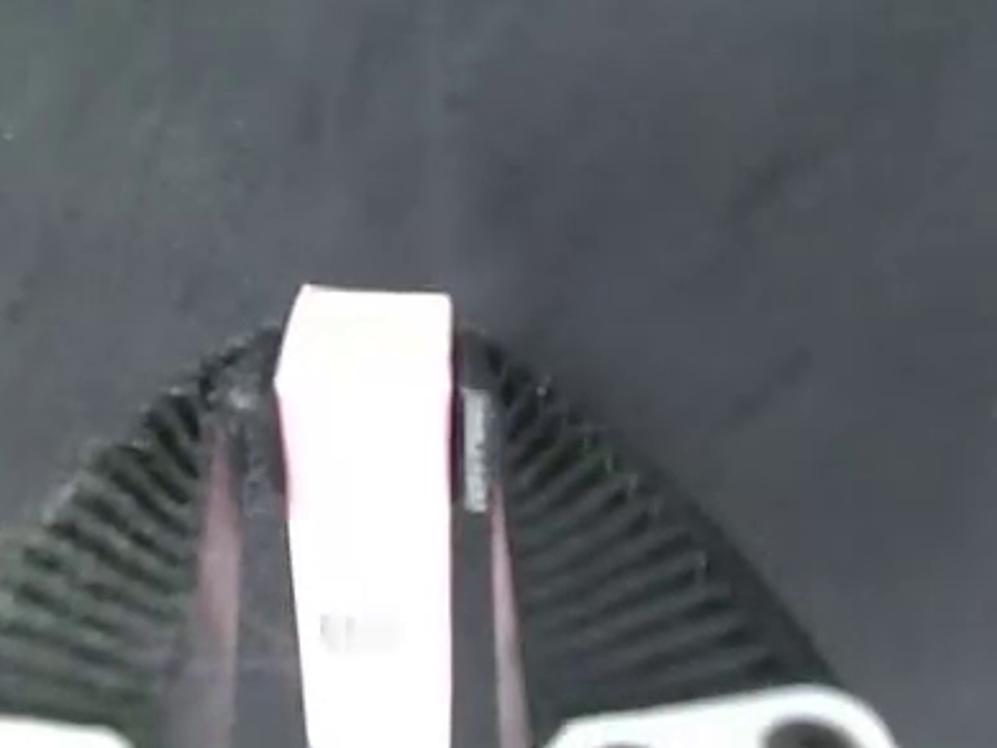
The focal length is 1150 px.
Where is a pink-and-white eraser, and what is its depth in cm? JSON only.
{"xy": [349, 513], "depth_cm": 12.5}
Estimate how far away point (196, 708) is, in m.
0.092
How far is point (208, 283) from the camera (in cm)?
15.3
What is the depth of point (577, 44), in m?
0.145
